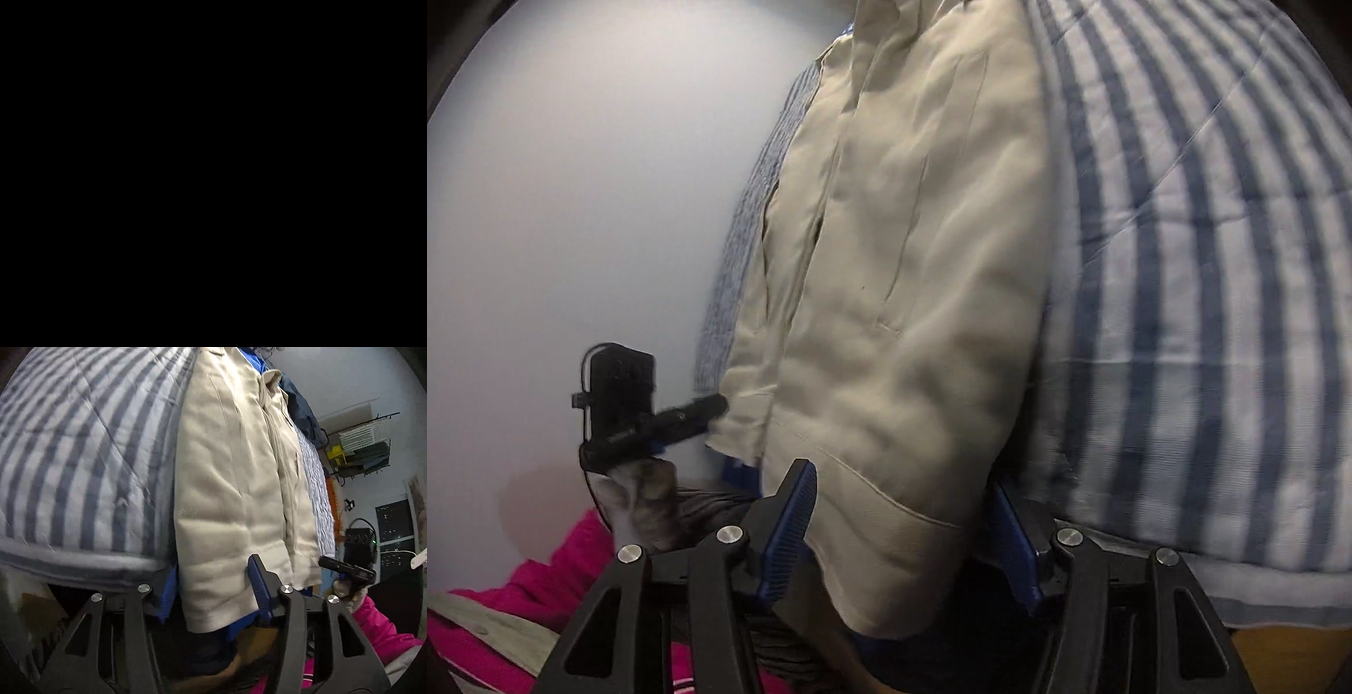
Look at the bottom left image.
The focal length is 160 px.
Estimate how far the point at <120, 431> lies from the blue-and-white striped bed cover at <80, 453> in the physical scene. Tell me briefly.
Close to 41 millimetres.
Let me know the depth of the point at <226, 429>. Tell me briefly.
Close to 159 millimetres.
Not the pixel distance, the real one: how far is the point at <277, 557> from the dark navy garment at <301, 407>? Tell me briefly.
~622 millimetres
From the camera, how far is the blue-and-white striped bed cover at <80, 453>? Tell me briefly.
That's 89 millimetres.
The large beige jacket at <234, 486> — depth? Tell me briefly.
151 millimetres or so.
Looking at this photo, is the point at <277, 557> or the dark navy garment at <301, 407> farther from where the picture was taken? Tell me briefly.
the dark navy garment at <301, 407>
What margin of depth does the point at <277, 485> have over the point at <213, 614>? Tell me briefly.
Around 93 millimetres, I think.
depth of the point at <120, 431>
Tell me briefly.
112 millimetres.
